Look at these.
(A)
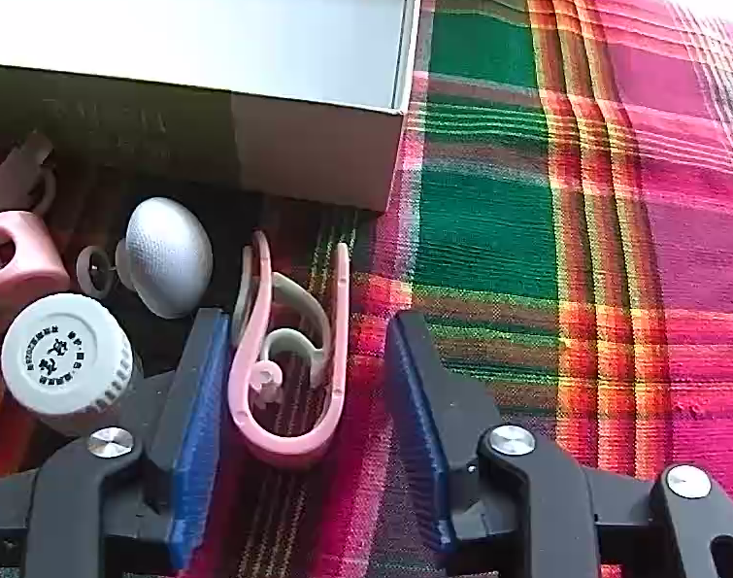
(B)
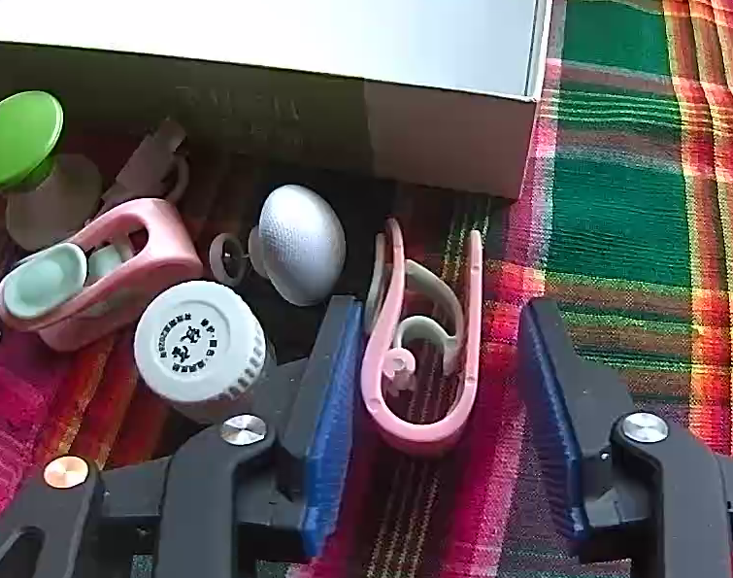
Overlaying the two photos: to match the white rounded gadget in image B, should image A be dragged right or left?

right

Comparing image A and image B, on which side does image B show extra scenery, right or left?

left

